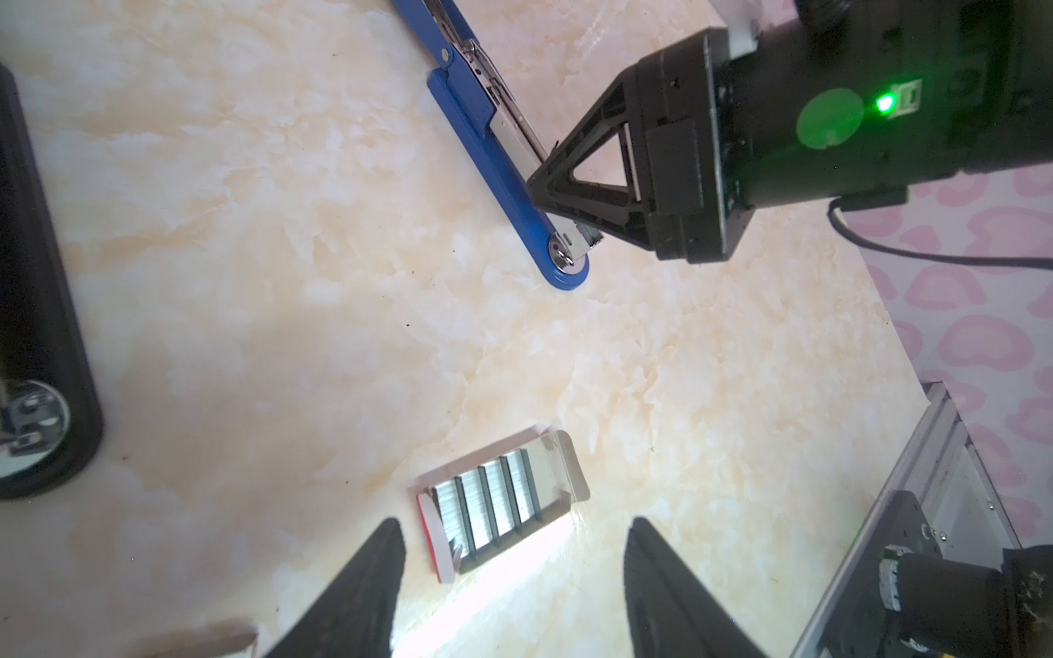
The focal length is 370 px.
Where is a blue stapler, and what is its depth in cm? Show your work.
Position in the image: (469, 90)
Endpoints: (469, 153), (524, 118)
Span in the image = sqrt((524 - 469)^2 + (153 - 118)^2) = 65 px
True span ≈ 3.9 cm
Depth = focal length * true span / span in the image = 370 * 3.9 / 65 = 22.2 cm
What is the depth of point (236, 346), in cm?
15.6
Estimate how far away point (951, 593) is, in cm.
27.1
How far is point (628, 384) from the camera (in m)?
0.25
